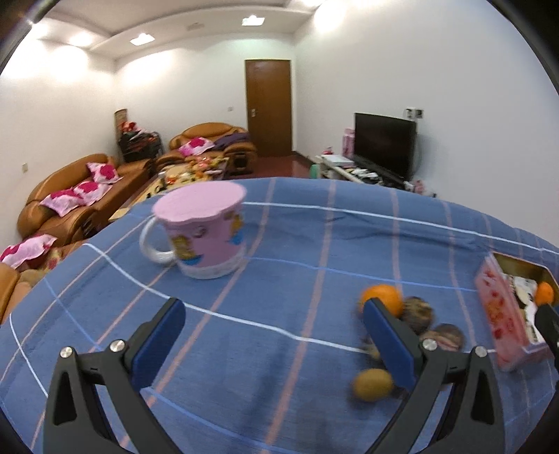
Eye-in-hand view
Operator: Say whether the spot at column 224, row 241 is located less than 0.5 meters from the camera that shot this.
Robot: Yes
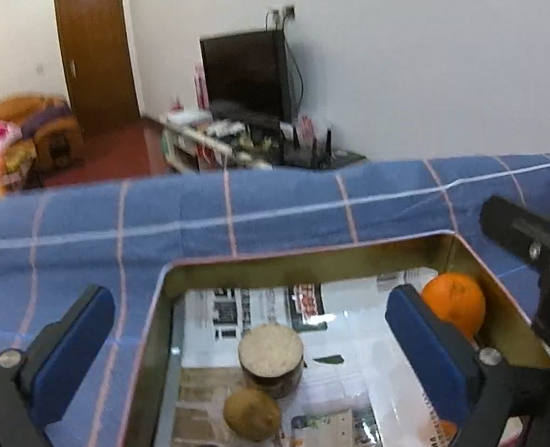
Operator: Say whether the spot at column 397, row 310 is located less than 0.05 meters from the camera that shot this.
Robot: No
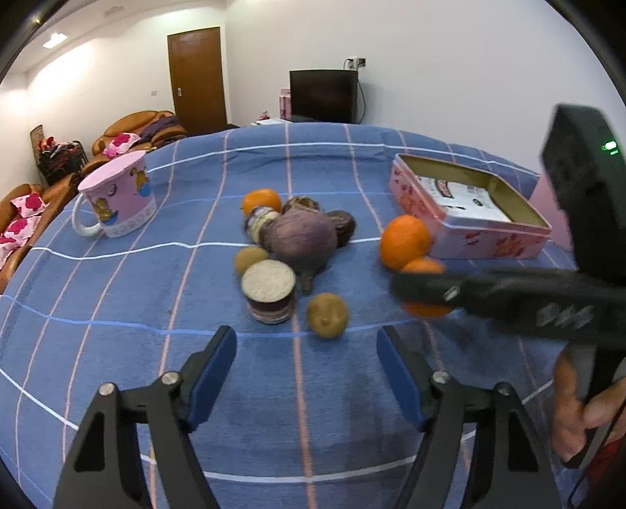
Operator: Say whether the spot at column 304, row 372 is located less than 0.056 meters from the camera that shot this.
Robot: No
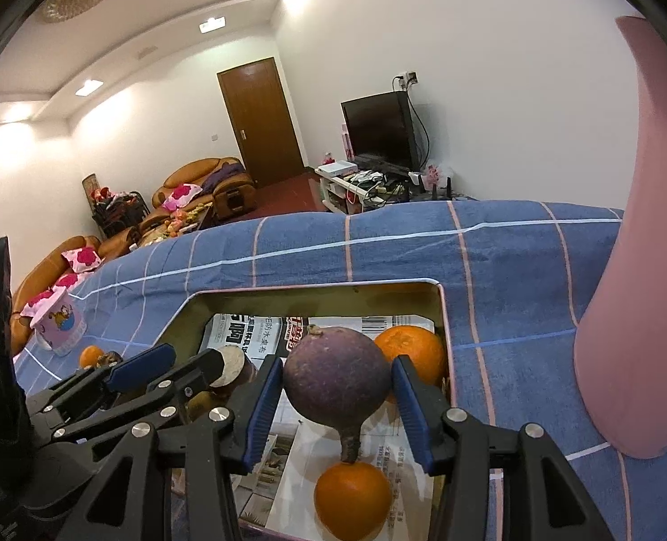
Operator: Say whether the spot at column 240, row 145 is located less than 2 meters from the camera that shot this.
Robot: No
